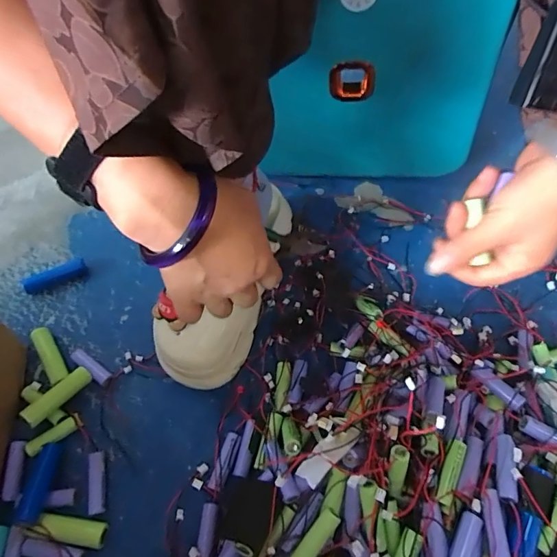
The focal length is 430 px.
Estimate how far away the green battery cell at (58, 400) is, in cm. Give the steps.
Edge pixels: (25, 421), (88, 371)
Real size ≈ 7.6 cm
Size in the image = √((88 − 25)² + (421 − 371)²) = 80 px
Depth = focal length × real size / size in the image = 430 × 7.6 / 80 = 40.9 cm
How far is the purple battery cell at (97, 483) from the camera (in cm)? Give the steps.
Edge pixels: (97, 451), (96, 514)
Real size ≈ 5.5 cm
Size in the image = √((97 − 96)² + (514 − 451)²) = 63 px
Depth = focal length × real size / size in the image = 430 × 5.5 / 63 = 37.5 cm
